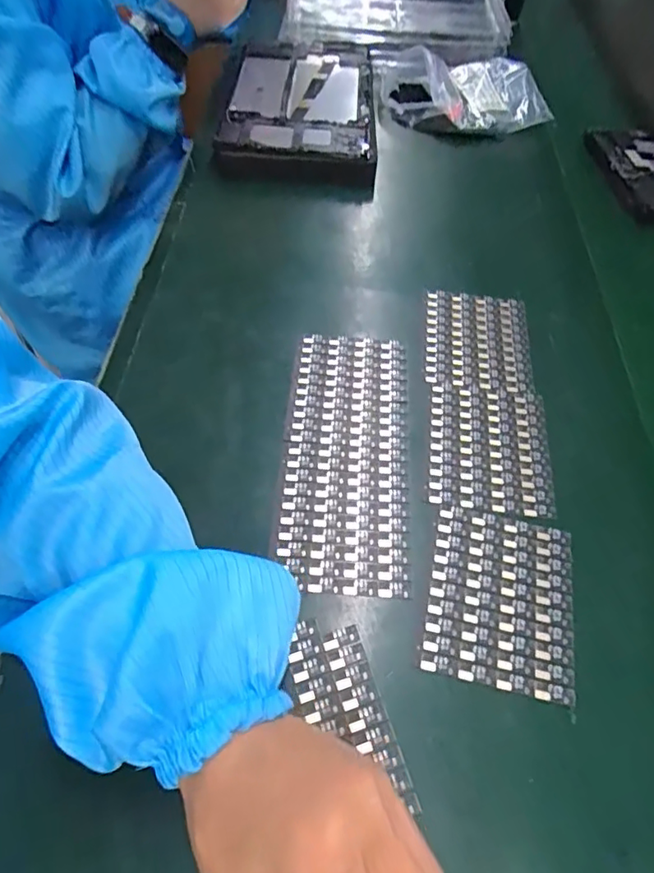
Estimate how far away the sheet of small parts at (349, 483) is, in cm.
36.8
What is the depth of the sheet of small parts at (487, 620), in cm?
31.4
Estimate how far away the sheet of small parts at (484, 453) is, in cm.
37.2
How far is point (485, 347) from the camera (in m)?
0.431
